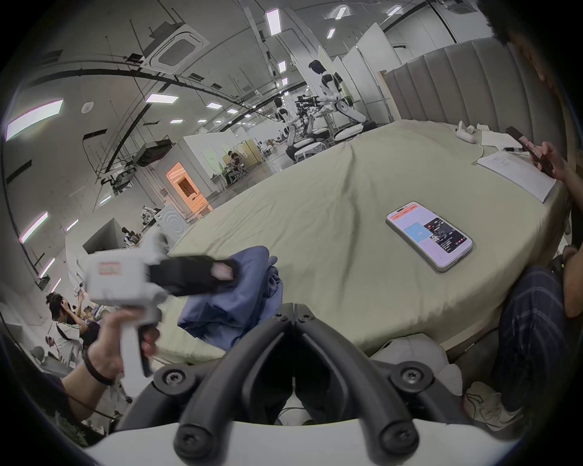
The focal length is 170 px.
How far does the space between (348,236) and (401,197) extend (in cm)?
14.4

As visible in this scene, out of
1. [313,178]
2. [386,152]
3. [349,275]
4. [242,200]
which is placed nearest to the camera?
[349,275]

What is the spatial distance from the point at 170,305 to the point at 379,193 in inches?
25.87

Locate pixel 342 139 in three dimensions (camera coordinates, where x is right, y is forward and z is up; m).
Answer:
(0.750, 2.222, 1.378)

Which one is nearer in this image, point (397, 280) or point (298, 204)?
point (397, 280)

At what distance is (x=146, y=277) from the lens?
170 millimetres

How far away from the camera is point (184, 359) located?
251 millimetres

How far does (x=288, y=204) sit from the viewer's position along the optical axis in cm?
55.9

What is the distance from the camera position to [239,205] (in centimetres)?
94.5

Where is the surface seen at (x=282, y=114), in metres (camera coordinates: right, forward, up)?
(-0.203, 3.247, 2.638)

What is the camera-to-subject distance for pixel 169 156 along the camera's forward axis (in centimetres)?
608.6

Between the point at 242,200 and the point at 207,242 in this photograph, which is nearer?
the point at 207,242

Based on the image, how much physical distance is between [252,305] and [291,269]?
0.355ft

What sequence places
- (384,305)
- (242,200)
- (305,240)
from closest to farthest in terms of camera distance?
(384,305)
(305,240)
(242,200)

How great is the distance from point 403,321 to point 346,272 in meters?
0.11

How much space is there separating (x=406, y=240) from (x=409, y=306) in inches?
4.22

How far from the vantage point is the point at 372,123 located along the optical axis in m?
2.04

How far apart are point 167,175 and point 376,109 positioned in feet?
28.15

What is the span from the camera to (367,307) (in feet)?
0.60

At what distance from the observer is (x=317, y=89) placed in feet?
14.57

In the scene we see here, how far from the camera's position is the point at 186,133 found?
686.1cm

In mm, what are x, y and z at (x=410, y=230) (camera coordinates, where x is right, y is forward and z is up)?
(181, 224, 4)

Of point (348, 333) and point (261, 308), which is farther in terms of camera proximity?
point (261, 308)
